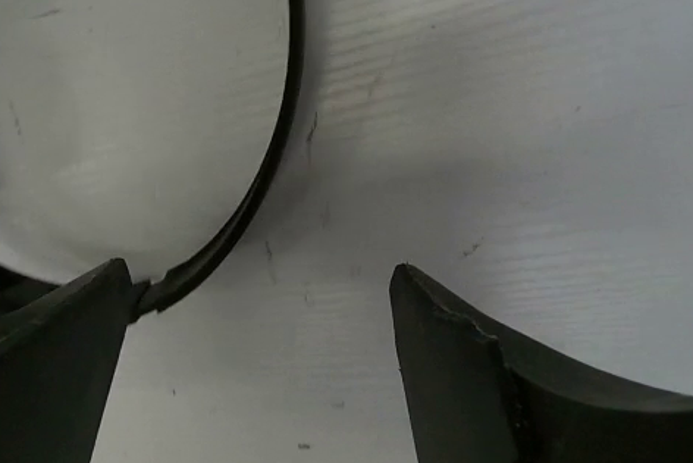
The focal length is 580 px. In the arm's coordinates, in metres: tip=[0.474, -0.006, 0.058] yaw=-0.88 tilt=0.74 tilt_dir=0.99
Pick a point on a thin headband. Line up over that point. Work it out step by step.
Thin headband: at (295, 46)
Going straight down, the gripper lands at: (296, 243)
Offset right in the picture ≈ 0.000 m
Offset up in the picture ≈ 0.061 m
Picture right, in the arm's axes = (cos(yaw), sin(yaw)) = (cos(-0.88), sin(-0.88)) = (0.637, -0.771)
Picture up, in the arm's axes = (-sin(yaw), cos(yaw)) = (0.771, 0.637)
Move = offset right × picture right + offset up × picture up = 0.000 × (0.637, -0.771) + 0.061 × (0.771, 0.637) = (0.047, 0.039) m
New position = tip + move = (0.474, -0.006) + (0.047, 0.039) = (0.521, 0.033) m
Length of the move = √(0.047² + 0.039²) = 0.061 m
Lined up before the move (within 0.02 m)? 0.061 ≥ 0.02, so no
